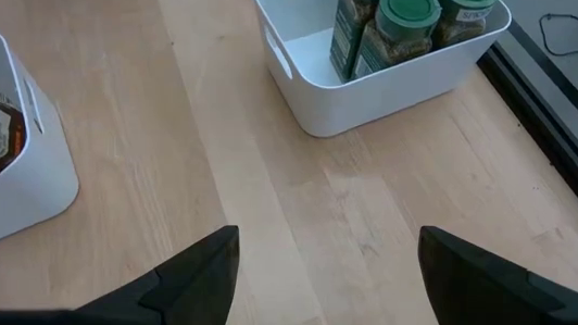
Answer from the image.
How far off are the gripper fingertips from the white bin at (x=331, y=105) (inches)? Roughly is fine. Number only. 7
